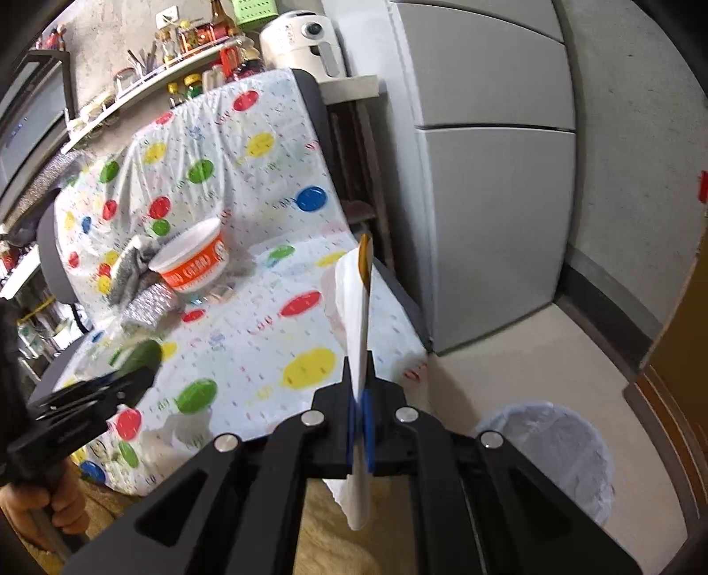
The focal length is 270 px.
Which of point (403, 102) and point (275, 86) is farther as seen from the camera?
point (403, 102)

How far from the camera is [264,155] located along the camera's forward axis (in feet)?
1.32

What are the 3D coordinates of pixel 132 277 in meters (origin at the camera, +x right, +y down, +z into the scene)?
(-0.390, -0.036, 0.363)

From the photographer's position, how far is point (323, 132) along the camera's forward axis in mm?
404

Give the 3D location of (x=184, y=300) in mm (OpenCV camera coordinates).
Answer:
(-274, 5, 382)

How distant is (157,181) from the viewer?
0.37 m

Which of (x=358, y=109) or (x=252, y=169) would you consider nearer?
(x=252, y=169)

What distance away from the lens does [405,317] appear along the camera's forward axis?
239 mm

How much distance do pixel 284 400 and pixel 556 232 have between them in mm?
803

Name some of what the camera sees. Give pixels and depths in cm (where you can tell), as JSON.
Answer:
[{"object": "cylinder", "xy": [144, 354]}, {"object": "grey fridge", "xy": [487, 177], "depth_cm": 47.1}, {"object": "cluttered shelf", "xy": [155, 67]}, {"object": "pale bag", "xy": [553, 460], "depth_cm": 30.4}, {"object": "white paper wrapper", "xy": [354, 310]}]

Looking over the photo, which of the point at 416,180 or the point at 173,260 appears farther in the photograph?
the point at 416,180

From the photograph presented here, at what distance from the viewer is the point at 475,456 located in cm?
5.9

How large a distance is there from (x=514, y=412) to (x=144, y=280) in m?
0.64

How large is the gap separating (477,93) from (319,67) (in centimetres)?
41.3

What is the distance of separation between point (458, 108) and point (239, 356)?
52.3 cm

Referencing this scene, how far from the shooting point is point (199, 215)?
0.42m

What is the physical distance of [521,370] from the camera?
0.65 metres

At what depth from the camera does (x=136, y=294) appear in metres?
0.38
